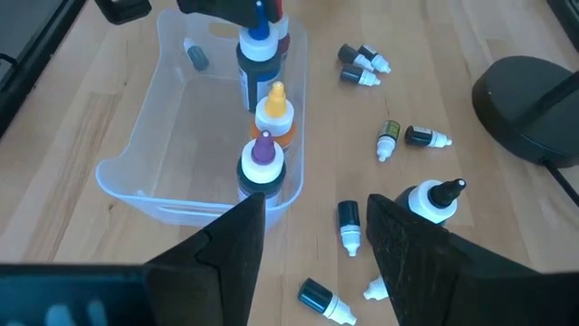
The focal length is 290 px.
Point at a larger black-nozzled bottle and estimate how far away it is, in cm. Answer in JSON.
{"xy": [429, 198], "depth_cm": 19.1}
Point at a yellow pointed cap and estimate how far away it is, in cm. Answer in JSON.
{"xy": [276, 98], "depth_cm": 19.2}
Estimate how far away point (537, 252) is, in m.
0.283
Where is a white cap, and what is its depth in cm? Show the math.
Pixel: (350, 232)
Edge pixels: (350, 225), (350, 256)
Size in the image = 256 - 225 = 31 px
True size: about 2.7 cm
Distance = focal length * true size / size in the image = 290 * 2.7 / 31 = 25.3 cm
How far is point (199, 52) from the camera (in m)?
0.332
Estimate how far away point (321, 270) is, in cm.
25.4
